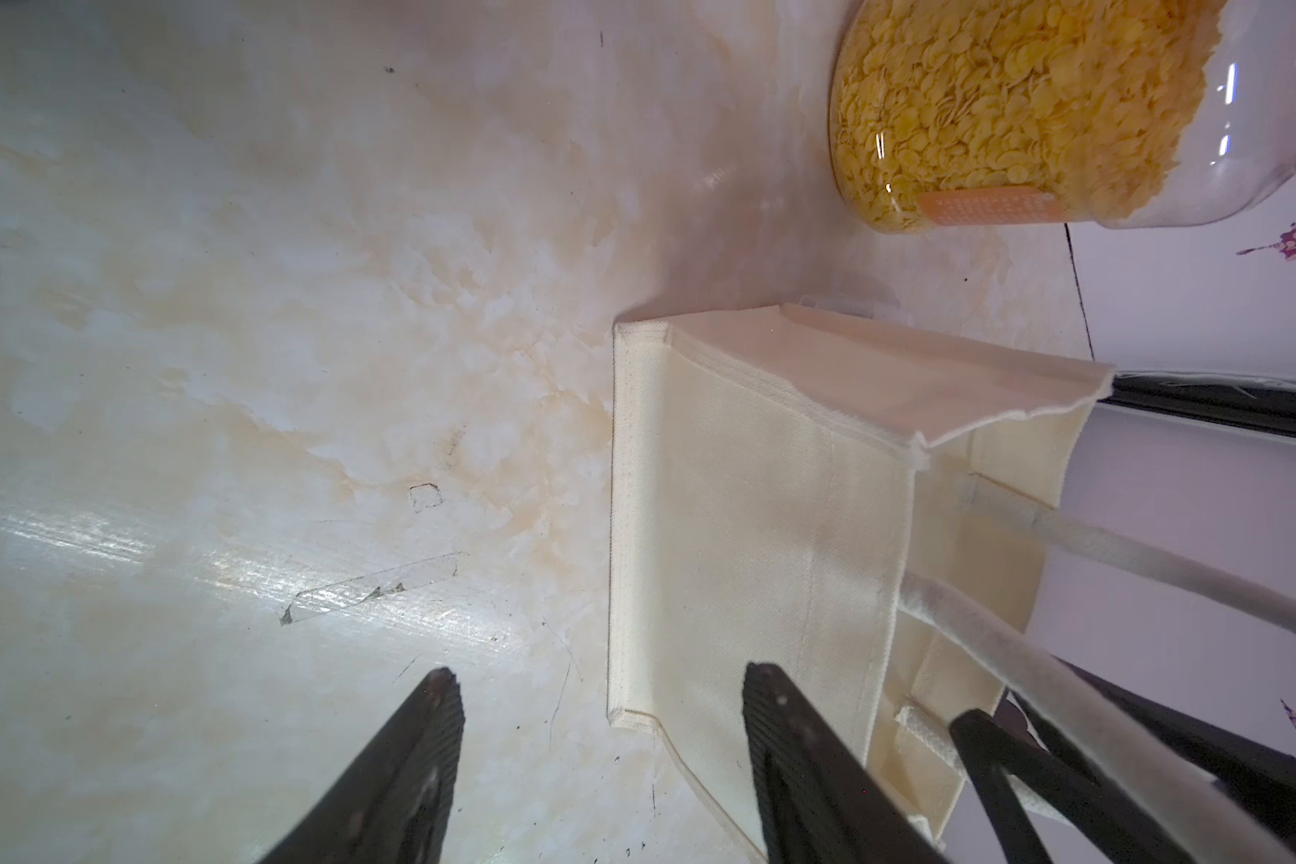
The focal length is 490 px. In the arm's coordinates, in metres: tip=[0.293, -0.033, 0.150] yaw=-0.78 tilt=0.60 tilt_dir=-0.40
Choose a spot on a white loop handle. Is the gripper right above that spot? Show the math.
White loop handle: at (992, 637)
Going straight down, the gripper lands at: (420, 476)
Gap right in the picture ≈ 0.093 m
Gap up in the picture ≈ -0.004 m
Picture right, in the arm's axes = (cos(yaw), sin(yaw)) = (cos(-0.78), sin(-0.78)) = (0.711, -0.703)
Picture up, in the arm's axes = (-sin(yaw), cos(yaw)) = (0.703, 0.711)
Move = gap right * picture right + gap up * picture up = 0.093 * (0.711, -0.703) + (-0.004) * (0.703, 0.711) = (0.063, -0.068) m
New position = tip + move = (0.293, -0.033) + (0.063, -0.068) = (0.356, -0.101) m
Distance to move = sqrt(0.063^2 + (-0.068)^2) = 0.093 m
Lined up (within 0.02 m)? 0.093 >= 0.02, so no
